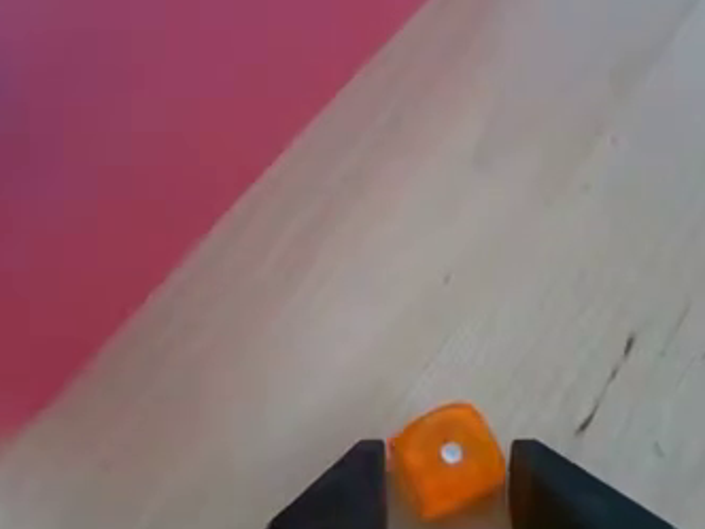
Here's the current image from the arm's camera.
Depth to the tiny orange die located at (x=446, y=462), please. Its depth is about 10.8 cm.
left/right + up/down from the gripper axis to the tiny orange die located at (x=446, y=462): Move 0.1 cm to the right and 0.2 cm up.
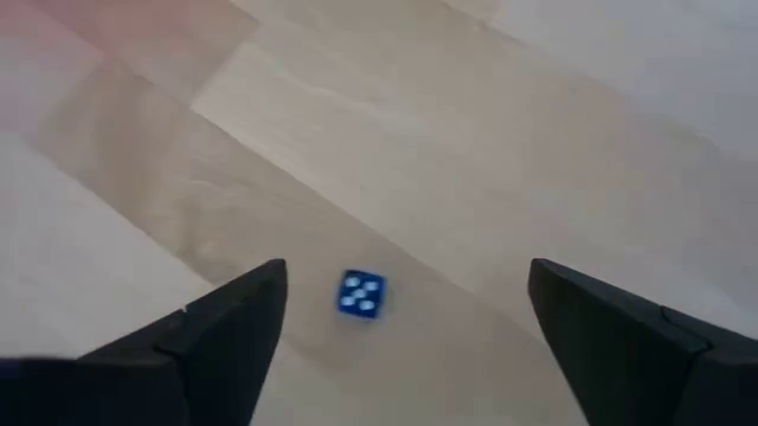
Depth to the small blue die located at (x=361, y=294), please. Its depth is about 12.7 cm.
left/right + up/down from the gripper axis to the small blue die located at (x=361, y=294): Move 1.5 cm to the left and 1.4 cm down.
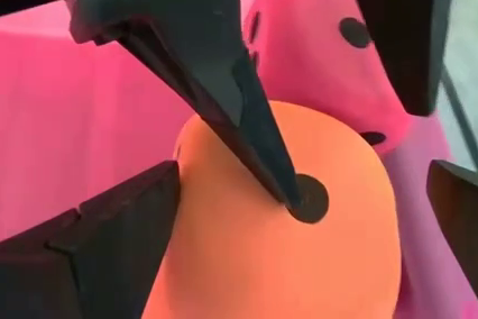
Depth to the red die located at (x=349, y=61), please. Its depth is about 16.2 cm.
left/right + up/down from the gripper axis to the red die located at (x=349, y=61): Move 2.3 cm to the right and 2.2 cm up.
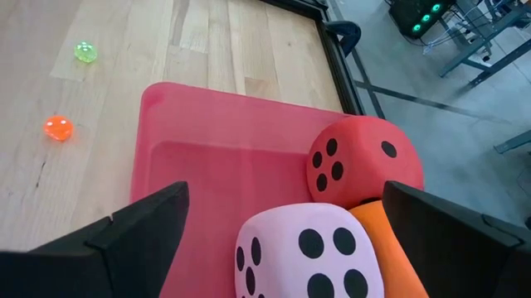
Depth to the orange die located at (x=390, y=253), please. Its depth is about 19.3 cm.
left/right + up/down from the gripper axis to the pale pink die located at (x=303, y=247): Move 1.3 cm to the right and 5.7 cm down.
